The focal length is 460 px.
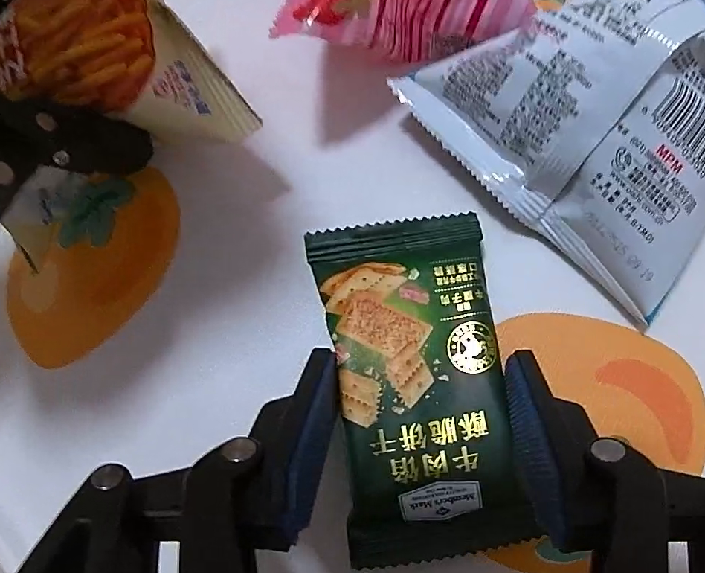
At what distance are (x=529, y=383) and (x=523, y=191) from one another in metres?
0.06

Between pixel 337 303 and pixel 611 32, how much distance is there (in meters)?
0.10

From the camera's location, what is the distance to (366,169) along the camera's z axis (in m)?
0.14

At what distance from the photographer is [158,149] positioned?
16.1 centimetres

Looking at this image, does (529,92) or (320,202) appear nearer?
(529,92)

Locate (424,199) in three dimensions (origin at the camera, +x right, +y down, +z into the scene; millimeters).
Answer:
(22, -26, 136)

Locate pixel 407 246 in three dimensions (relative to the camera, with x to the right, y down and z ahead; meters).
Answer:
(0.015, -0.011, 0.124)

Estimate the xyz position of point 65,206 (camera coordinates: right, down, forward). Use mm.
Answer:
(-117, -28, 155)

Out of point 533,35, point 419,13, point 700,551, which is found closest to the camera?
point 700,551

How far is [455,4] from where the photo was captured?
127 mm

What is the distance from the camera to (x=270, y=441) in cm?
8.3

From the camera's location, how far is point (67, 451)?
125 mm

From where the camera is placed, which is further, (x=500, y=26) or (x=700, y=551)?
(x=500, y=26)

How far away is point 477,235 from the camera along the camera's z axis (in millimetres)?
123

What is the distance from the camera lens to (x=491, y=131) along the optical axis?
12.5 centimetres

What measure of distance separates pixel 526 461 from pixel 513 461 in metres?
0.02

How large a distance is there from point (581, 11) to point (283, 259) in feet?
0.37

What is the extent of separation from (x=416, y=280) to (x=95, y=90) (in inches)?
4.07

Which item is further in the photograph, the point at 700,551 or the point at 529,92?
the point at 529,92

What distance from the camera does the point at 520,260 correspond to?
0.409 ft

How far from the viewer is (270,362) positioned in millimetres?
126

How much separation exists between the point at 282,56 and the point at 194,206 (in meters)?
0.07

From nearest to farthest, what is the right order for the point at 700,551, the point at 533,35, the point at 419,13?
the point at 700,551, the point at 533,35, the point at 419,13
